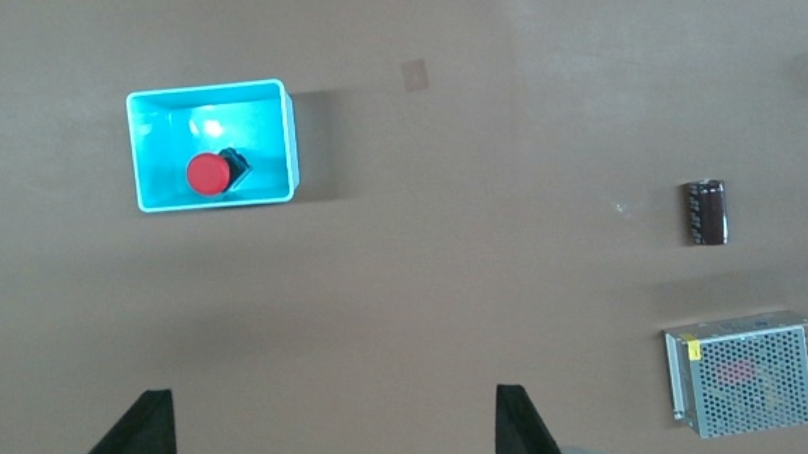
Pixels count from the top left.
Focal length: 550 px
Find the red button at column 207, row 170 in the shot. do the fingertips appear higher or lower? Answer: Lower.
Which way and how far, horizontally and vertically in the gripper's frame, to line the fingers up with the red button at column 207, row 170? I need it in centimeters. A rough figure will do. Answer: 14 cm left, then 6 cm up.
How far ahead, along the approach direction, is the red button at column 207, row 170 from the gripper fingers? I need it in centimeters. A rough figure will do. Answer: 32 cm.
